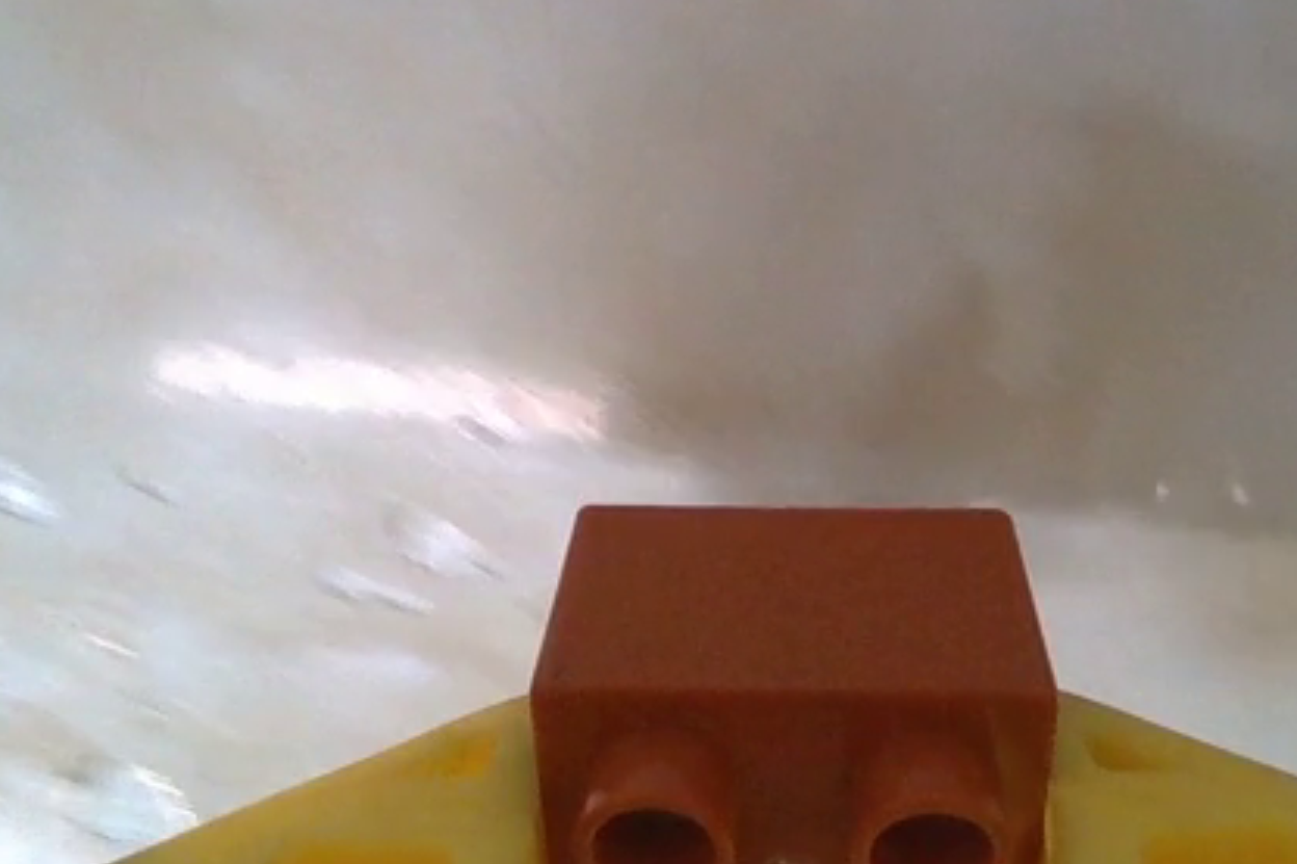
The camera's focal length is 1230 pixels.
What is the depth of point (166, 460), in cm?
12.3
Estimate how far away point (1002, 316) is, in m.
0.107
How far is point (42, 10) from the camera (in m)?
0.108
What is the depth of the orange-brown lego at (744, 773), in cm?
7.5
